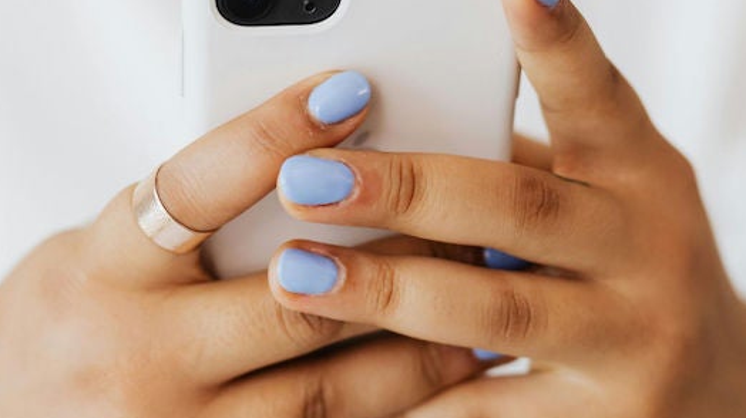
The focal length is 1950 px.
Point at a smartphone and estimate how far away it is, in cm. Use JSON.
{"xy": [353, 7], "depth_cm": 41.4}
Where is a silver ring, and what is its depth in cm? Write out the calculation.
Location: (163, 219)
Endpoints: (135, 188), (188, 250)
Size in the image = √((188 - 135)² + (250 - 188)²) = 82 px
Physical size ≈ 1.7 cm
Distance = focal length · physical size / size in the image = 1950 · 1.7 / 82 = 40.4 cm
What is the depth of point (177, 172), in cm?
40.8
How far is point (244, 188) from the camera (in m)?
0.403
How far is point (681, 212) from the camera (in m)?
0.437
